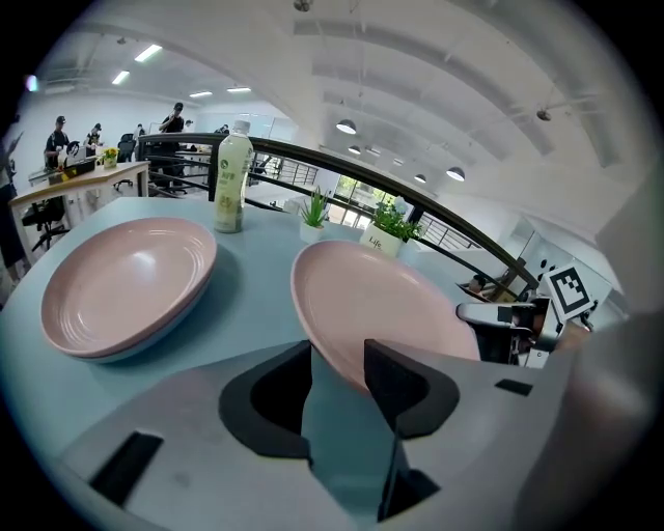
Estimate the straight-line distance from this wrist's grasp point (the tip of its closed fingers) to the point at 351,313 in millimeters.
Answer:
34

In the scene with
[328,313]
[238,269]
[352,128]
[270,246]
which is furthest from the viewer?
[352,128]

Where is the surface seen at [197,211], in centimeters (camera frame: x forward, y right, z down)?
(31.7, -35.2, -14.0)

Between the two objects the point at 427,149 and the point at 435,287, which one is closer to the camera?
the point at 435,287

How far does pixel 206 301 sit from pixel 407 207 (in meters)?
0.447

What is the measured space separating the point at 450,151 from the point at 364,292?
20.000ft

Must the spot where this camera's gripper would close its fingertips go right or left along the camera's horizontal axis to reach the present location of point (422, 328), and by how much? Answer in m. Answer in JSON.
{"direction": "right", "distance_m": 0.091}

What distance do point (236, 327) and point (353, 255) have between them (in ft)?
0.529

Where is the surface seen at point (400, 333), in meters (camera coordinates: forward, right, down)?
(0.147, 0.068, 0.070)

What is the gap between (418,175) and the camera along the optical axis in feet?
17.148

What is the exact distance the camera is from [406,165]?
16.551 ft

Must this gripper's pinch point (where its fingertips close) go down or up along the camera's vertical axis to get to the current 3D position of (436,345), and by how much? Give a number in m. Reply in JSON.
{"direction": "down", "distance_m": 0.036}

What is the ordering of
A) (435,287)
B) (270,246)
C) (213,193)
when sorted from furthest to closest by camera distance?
(213,193) > (270,246) > (435,287)

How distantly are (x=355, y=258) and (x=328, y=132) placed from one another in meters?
6.805

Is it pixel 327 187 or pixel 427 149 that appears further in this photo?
pixel 327 187

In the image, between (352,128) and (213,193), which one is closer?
(213,193)

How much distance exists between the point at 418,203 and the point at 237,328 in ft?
3.069

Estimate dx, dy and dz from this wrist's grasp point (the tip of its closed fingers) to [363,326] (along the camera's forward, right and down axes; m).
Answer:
(0.028, 0.019, 0.003)

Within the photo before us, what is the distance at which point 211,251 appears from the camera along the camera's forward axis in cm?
17.4

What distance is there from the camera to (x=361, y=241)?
0.482 m

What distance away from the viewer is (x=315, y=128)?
457.3cm

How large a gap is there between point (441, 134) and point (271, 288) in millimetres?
5704

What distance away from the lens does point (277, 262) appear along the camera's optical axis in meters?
0.273

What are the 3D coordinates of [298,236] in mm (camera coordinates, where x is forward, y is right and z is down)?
(384, -91, -71)

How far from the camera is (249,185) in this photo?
3370 millimetres

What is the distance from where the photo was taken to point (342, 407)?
116 millimetres

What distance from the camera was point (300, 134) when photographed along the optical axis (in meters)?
4.207
